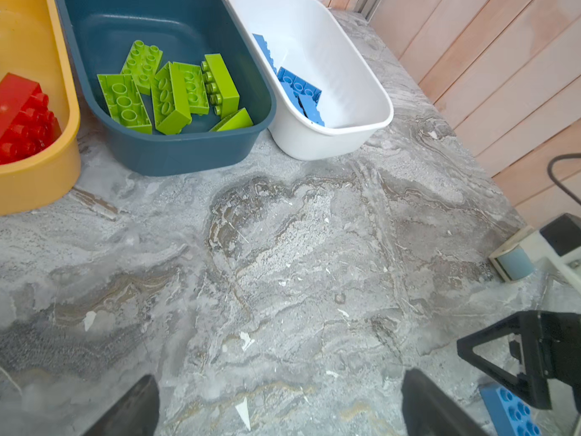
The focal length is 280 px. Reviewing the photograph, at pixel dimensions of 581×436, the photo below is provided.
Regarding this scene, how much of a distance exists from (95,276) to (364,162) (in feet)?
1.104

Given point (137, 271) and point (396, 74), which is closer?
point (137, 271)

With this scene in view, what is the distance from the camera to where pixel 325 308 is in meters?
0.277

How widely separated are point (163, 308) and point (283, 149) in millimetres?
208

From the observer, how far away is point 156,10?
0.345m

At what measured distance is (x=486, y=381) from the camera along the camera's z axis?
1.024 feet

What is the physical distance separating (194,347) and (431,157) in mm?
440

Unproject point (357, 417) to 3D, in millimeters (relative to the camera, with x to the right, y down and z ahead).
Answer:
(58, 161, 242)

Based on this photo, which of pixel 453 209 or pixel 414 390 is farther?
pixel 453 209

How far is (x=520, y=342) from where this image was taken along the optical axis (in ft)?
0.792

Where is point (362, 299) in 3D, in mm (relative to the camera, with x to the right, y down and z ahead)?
(75, 80, 297)

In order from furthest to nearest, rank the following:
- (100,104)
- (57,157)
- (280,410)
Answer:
(100,104), (280,410), (57,157)

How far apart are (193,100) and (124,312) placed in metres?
0.219

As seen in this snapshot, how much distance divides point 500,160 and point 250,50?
52.0 centimetres

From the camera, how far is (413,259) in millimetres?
352

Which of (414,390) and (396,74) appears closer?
(414,390)

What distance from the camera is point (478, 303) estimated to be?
361mm

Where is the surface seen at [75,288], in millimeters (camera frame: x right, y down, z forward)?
(-161, 49, 205)

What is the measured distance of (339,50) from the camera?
404mm

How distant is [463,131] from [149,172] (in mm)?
604

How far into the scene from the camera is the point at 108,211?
0.238 metres

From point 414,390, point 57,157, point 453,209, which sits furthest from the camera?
point 453,209

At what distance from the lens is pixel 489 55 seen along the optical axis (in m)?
0.526
